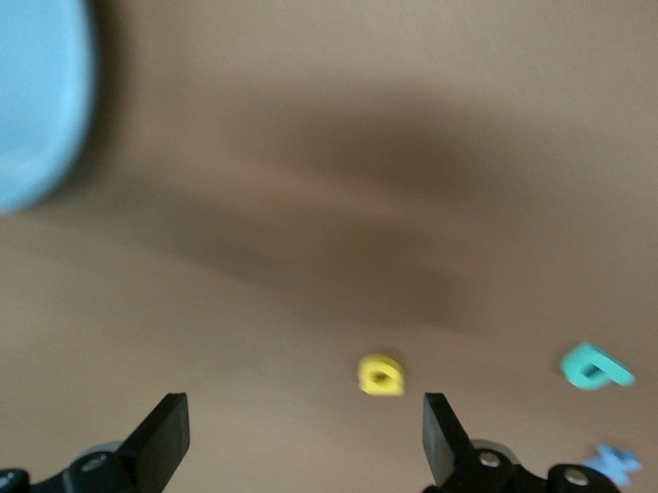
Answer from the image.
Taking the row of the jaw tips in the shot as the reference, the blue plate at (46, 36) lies above it.
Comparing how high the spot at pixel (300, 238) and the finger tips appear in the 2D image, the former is higher.
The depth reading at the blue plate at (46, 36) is 17.8 cm.
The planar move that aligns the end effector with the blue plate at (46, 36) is 11.8 cm left and 15.7 cm up.
